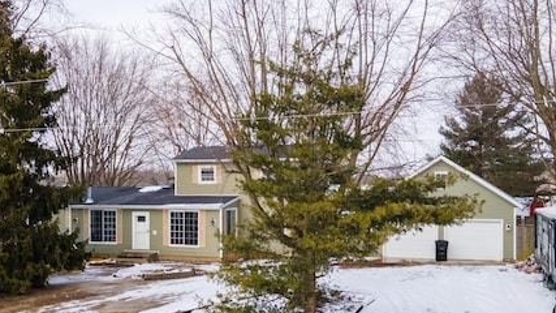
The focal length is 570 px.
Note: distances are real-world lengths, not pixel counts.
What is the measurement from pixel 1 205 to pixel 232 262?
29.3ft

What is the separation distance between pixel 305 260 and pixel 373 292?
623 cm

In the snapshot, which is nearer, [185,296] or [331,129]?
[331,129]

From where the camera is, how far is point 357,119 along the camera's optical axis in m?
15.5

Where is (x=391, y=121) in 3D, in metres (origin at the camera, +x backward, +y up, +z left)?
(-16.89, 0.99, -3.25)

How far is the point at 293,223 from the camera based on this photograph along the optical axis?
1146cm

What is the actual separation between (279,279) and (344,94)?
3874 millimetres

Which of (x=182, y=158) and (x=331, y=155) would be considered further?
(x=182, y=158)

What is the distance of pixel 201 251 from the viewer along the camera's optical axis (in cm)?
2627

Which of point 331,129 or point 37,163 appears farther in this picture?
point 37,163

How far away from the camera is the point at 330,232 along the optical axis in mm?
10791

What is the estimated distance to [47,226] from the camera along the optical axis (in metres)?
18.0

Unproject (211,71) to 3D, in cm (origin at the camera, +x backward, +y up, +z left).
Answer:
(-1713, 257, 201)

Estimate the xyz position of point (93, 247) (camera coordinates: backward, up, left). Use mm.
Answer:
(-27960, -4571, 9331)

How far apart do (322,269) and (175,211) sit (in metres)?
16.6

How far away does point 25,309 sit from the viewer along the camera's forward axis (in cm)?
1518

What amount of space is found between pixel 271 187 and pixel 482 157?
3084 cm

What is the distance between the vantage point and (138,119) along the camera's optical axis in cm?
4094

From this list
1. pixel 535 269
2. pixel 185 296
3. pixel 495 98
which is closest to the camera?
pixel 185 296

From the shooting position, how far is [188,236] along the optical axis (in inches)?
1049

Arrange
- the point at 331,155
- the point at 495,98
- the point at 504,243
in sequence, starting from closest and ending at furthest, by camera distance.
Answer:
the point at 331,155 → the point at 504,243 → the point at 495,98

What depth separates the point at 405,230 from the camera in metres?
11.4

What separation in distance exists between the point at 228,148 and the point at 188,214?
33.9 ft
